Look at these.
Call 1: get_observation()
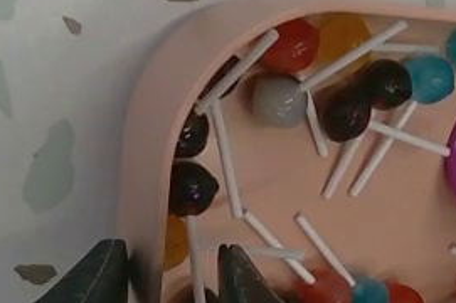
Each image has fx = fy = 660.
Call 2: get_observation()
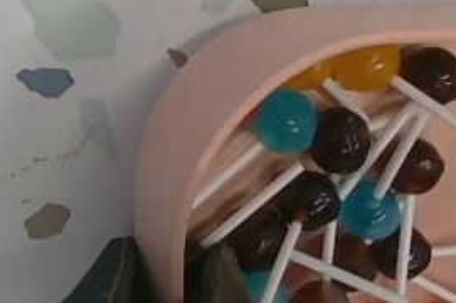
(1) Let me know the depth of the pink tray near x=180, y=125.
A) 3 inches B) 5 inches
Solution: B
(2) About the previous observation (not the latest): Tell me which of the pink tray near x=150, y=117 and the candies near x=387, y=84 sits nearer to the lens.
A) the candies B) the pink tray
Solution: B
